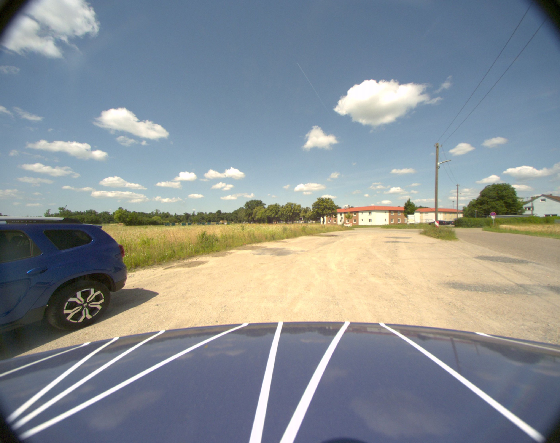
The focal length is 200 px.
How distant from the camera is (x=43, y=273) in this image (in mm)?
2640

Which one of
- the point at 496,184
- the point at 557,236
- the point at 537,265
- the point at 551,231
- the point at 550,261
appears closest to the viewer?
the point at 537,265

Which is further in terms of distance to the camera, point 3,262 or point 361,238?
point 361,238

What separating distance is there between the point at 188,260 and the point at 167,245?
1.11m

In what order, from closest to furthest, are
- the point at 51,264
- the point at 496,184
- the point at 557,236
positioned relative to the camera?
the point at 51,264 → the point at 557,236 → the point at 496,184

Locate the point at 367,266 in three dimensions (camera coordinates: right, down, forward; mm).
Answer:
(3133, 1537, 7150)

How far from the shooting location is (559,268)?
6.11 m

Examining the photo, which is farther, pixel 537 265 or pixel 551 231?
pixel 551 231

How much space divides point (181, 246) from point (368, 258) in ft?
28.5

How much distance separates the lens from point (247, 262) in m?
8.28

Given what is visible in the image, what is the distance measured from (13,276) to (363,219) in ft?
263

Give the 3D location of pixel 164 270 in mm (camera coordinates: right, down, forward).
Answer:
(-4356, 1746, 7333)

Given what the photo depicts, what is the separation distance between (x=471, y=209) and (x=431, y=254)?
9960 cm

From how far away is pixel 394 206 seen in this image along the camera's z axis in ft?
255

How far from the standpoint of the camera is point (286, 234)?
19762 millimetres

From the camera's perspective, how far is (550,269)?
6041 mm

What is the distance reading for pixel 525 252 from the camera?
339 inches

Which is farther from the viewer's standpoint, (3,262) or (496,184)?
(496,184)

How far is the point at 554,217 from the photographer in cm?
6366

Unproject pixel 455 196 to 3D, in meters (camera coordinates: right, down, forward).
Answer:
(37.46, -5.86, 42.26)

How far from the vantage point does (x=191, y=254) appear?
945 centimetres

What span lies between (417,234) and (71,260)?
24.5 m

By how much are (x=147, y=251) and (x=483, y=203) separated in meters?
109
